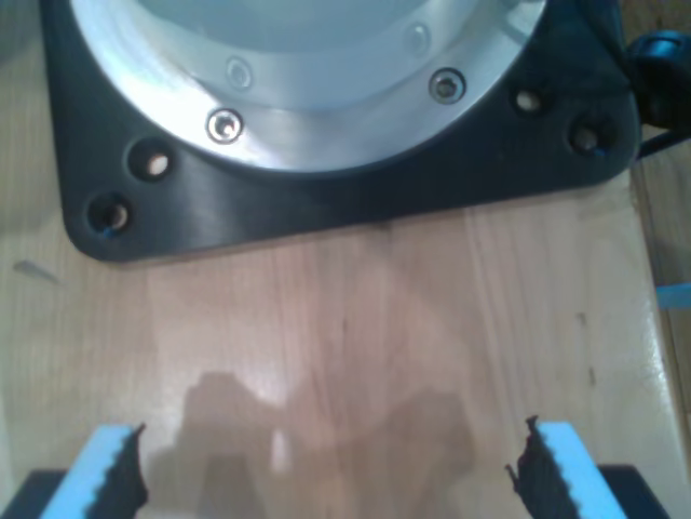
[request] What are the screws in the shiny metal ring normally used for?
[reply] They are used to fasten parts firmly together.
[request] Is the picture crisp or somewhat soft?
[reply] Somewhat soft and grainy.
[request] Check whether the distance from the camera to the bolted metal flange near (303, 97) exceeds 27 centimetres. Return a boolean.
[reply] False
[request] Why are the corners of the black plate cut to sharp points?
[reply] They aren't; the corners are rounded.
